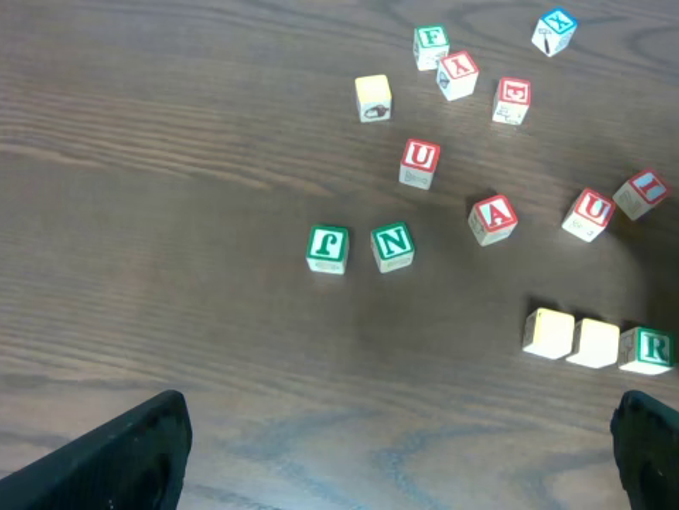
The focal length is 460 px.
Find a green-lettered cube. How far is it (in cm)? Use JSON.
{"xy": [330, 240], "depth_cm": 37.5}
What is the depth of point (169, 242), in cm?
40.0
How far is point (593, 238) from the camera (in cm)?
41.0
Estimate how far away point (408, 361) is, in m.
0.37
